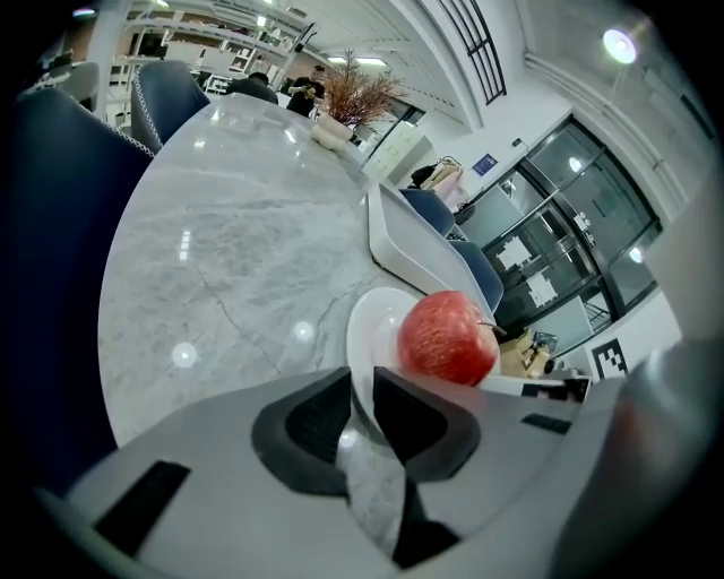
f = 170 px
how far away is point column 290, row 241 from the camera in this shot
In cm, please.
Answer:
Approximately 14.8 centimetres.
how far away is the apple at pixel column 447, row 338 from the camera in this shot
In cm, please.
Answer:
Approximately 10.8 centimetres.
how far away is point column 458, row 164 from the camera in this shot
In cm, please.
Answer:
Approximately 246.6 centimetres.
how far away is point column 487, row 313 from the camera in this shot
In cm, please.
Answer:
Approximately 38.4 centimetres.
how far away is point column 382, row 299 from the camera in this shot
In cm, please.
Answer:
Approximately 16.6 centimetres.
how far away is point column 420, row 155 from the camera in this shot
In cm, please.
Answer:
Approximately 313.0 centimetres.
